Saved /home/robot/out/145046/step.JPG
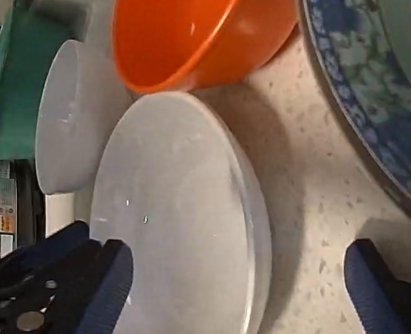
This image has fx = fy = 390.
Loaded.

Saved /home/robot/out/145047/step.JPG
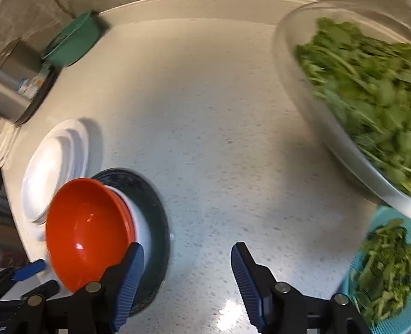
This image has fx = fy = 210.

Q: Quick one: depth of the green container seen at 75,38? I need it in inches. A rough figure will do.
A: The camera is 16 inches from the green container seen at 75,38.
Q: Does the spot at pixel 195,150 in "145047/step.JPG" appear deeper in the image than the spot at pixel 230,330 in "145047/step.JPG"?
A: yes
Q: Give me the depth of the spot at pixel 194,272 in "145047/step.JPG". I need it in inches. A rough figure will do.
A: Roughly 8 inches.
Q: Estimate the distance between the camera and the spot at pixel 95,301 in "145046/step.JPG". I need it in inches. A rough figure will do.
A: Around 4 inches.
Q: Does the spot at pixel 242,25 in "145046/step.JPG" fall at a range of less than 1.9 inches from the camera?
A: no
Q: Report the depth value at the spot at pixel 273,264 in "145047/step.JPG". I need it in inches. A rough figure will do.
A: About 7 inches from the camera.
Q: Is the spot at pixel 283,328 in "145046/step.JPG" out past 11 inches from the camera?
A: no
